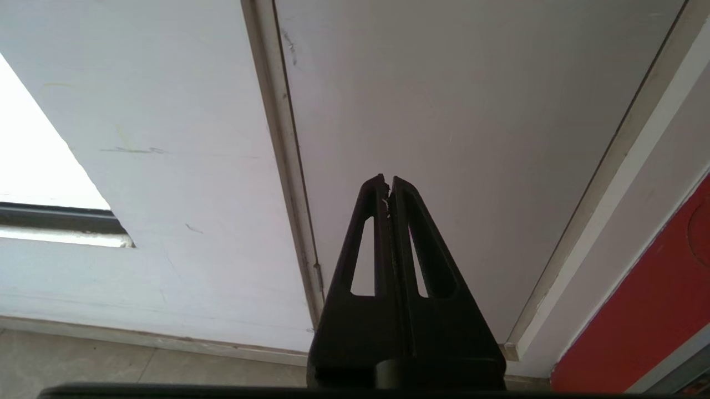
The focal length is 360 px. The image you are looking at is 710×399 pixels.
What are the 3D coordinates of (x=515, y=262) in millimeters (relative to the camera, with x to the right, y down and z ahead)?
(341, 129, 763)

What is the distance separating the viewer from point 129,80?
1.808 feet

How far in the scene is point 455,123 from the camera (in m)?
0.563

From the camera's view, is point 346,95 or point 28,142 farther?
point 28,142

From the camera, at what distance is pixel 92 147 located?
2.156ft

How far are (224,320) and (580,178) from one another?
0.965 meters

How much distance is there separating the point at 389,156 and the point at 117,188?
0.551 m

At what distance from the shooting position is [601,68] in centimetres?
48.1

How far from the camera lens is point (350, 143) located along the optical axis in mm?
613

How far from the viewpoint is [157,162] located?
66.1 cm

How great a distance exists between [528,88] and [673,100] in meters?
0.182

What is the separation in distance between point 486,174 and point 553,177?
0.363ft

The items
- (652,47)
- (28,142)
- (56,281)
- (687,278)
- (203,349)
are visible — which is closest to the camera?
(652,47)

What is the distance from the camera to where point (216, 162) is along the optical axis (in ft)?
2.099

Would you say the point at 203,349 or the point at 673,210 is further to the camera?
the point at 203,349

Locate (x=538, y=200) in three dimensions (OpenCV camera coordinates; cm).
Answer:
(32.9, -0.2, 64.4)

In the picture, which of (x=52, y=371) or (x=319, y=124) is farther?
(x=52, y=371)

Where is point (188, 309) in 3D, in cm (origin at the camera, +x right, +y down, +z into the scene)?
(-47.9, 31.1, 103.8)

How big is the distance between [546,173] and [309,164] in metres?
0.408

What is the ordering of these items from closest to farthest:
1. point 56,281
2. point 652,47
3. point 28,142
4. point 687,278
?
1. point 652,47
2. point 687,278
3. point 28,142
4. point 56,281

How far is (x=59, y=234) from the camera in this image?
0.897 meters

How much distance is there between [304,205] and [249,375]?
28.84 inches

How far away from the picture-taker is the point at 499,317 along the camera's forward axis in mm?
910
